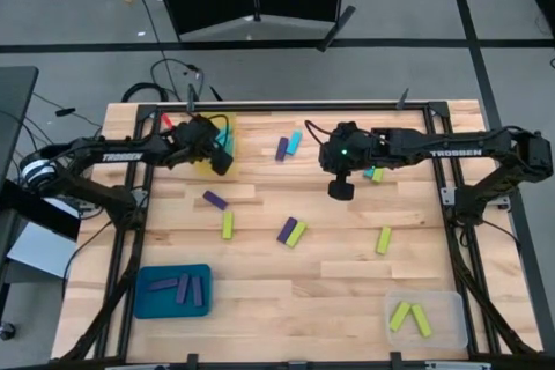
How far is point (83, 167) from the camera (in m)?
0.717
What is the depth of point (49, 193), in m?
0.687
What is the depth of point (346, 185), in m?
0.879
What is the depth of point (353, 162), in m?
0.838
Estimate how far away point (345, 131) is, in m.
0.768
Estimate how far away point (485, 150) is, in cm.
67.6
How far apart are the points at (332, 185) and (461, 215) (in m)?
0.342
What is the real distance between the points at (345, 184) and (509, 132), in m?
0.356
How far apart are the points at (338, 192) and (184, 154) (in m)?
0.377
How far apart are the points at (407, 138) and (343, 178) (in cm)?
20.1
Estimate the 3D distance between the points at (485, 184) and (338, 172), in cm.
33.1
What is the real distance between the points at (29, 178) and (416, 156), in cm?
72.7
